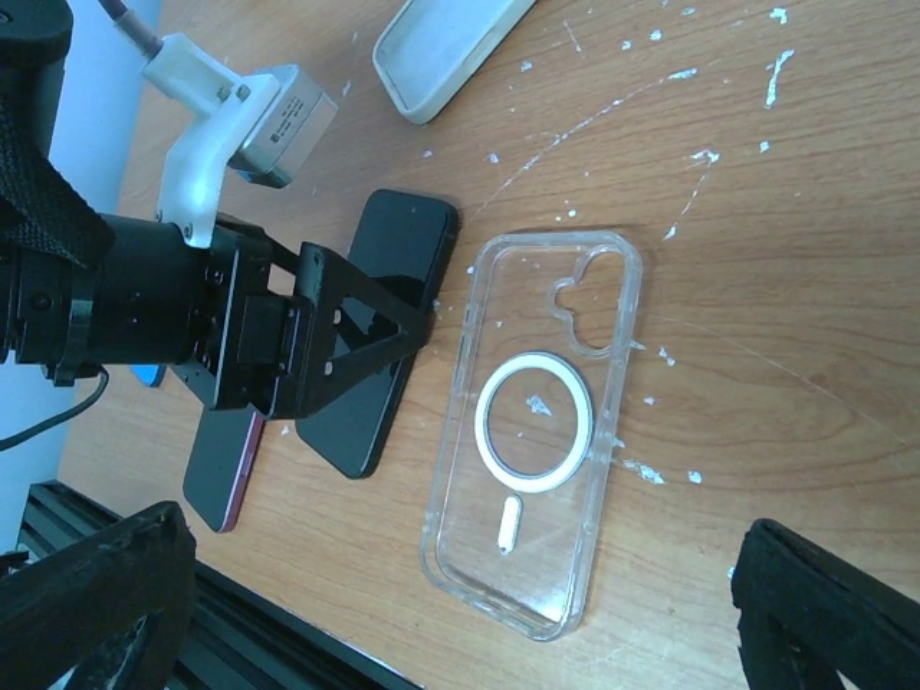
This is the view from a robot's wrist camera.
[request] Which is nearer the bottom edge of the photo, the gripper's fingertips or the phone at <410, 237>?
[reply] The gripper's fingertips.
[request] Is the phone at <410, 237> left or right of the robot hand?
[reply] Left.
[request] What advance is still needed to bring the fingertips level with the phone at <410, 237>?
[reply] 20.7 cm.
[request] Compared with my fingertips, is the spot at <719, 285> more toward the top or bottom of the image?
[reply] Top.
